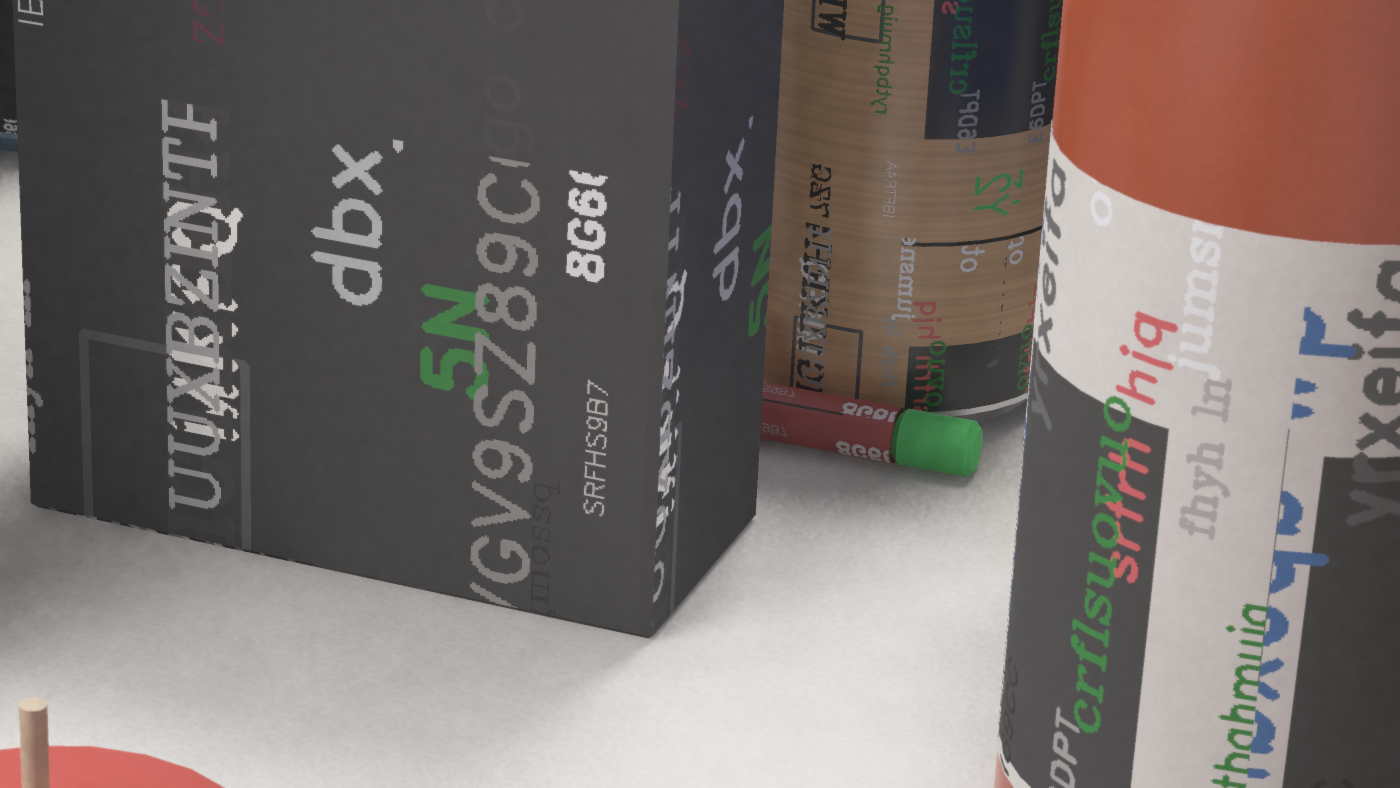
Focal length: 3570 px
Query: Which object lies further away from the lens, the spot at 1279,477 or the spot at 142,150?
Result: spot at 142,150
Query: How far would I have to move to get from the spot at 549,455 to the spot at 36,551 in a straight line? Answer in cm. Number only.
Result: 7.6
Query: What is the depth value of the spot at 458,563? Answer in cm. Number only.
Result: 48.4
